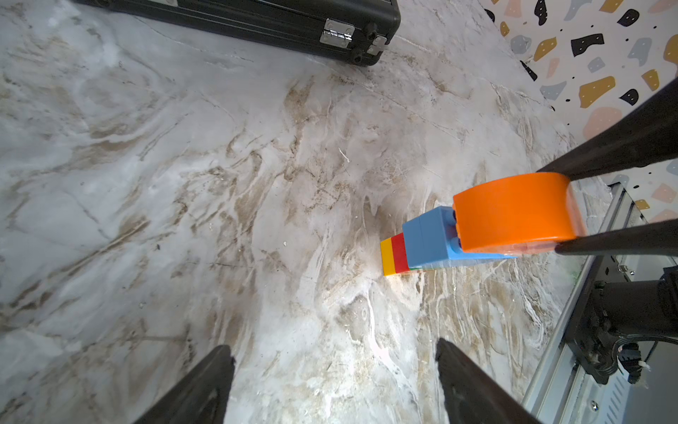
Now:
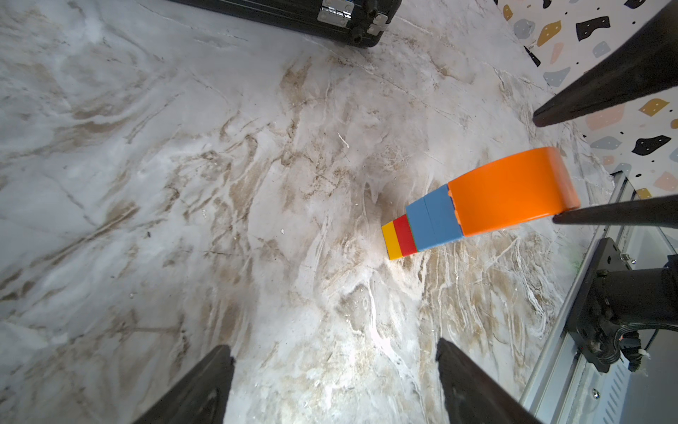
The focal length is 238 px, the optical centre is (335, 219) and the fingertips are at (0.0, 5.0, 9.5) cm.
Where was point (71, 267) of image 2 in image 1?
[86, 278]
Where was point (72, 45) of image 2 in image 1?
[90, 69]
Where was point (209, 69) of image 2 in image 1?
[217, 89]
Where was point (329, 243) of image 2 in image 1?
[329, 255]
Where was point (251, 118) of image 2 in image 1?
[256, 135]
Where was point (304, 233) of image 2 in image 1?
[306, 245]
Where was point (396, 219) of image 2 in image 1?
[394, 236]
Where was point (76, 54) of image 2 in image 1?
[94, 77]
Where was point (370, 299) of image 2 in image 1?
[369, 309]
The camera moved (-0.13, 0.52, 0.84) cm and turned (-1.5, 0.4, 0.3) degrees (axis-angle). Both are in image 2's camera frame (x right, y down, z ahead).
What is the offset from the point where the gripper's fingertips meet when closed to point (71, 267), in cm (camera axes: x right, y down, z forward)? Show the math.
Same point in image 1: (86, 278)
Lens distortion: small
With the camera's turn undone = (86, 278) rotated by (1.5, -0.4, -0.3) degrees = (84, 273)
Parallax in x = 84 - 71 = 13 px
Pixels from centre = 84 - 335 = -251 px
Depth = (focal length * move right - pixels from centre * move ahead) / parallax = (238 * (-0.13) - (-251) * 0.84) / 13 = (-30.94 - (-210.84)) / 13 = 179.9 / 13 = 13.8 cm
Right of the camera: about -15.3 cm
Down from the camera: about 2.6 cm
From the fingertips = (right, down, depth) - fingertips = (-15.3, 2.6, 13.8) - (0.0, 5.0, 9.5) = (-15.3, -2.4, 4.3) cm
Would the fingertips close on that exact spot? no
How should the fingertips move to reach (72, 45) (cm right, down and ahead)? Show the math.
Same point in image 1: (90, 69)
Lens distortion: small
With the camera's turn undone = (90, 69) rotated by (1.5, -0.4, -0.3) degrees = (81, 60)
Parallax in y = 60 - 45 = 15 px
Pixels from centre = 60 - 219 = -159 px
Depth = (focal length * move down - pixels from centre * move ahead) / parallax = (238 * 0.52 - (-159) * 0.84) / 15 = (123.76 - (-133.56)) / 15 = 257.32 / 15 = 17.2 cm
Right of the camera: about -19.0 cm
Down from the camera: about -11.8 cm
From the fingertips = (right, down, depth) - fingertips = (-19.0, -11.8, 17.2) - (0.0, 5.0, 9.5) = (-19.0, -16.8, 7.7) cm
Would the fingertips close on that exact spot? no
